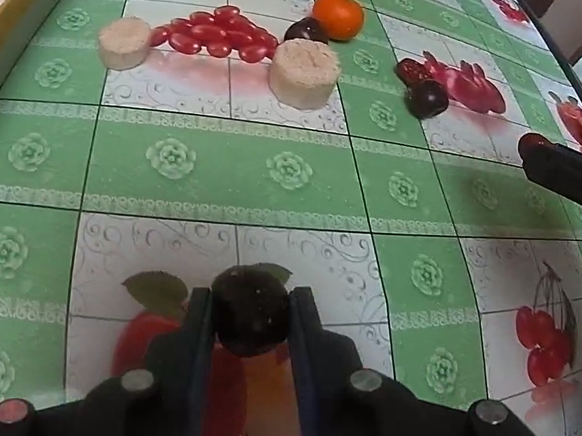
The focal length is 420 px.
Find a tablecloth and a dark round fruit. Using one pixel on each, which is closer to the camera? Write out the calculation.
Tablecloth: pixel (229, 173), depth: about 19.5 cm
Dark round fruit: pixel (250, 317), depth: about 10.7 cm
Depths: 10.7 < 19.5
Closer: dark round fruit
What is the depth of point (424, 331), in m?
0.18
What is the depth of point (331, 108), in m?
0.23
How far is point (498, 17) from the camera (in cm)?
40.6
